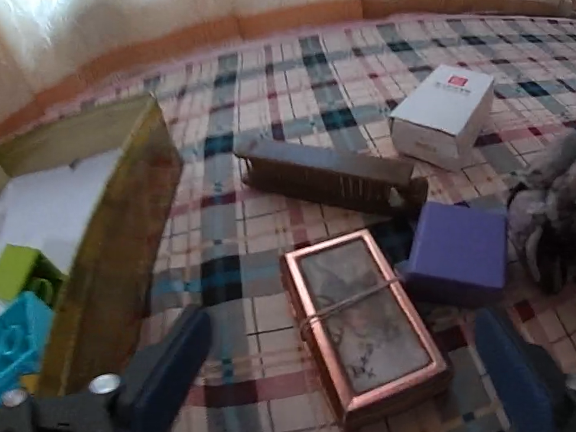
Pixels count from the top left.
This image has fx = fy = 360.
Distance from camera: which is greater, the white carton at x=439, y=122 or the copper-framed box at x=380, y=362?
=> white carton
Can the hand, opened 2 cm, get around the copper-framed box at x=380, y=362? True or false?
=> false
